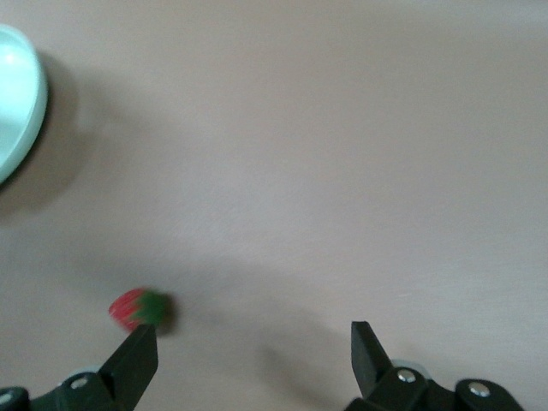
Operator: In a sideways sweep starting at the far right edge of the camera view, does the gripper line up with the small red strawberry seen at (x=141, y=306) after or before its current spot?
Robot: After.
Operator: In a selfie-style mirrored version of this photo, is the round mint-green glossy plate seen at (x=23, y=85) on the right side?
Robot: Yes.
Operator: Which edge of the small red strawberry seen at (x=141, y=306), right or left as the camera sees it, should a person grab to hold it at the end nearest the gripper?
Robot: Right.
